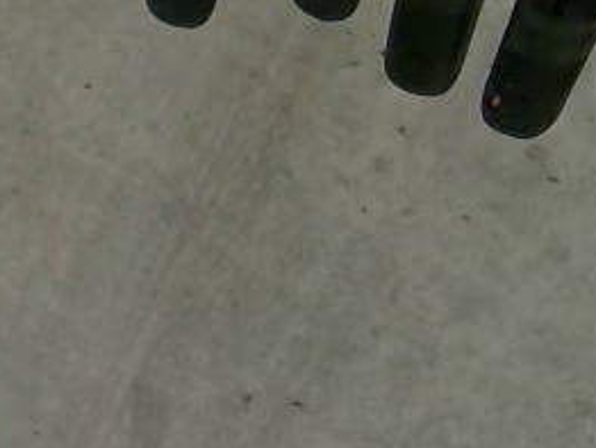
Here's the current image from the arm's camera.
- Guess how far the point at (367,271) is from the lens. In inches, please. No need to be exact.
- about 27 inches
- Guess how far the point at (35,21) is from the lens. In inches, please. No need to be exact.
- about 30 inches
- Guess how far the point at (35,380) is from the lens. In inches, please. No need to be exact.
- about 29 inches
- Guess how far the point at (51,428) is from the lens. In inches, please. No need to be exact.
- about 28 inches
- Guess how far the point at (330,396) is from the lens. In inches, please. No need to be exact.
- about 26 inches
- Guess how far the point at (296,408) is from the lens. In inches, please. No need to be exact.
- about 27 inches
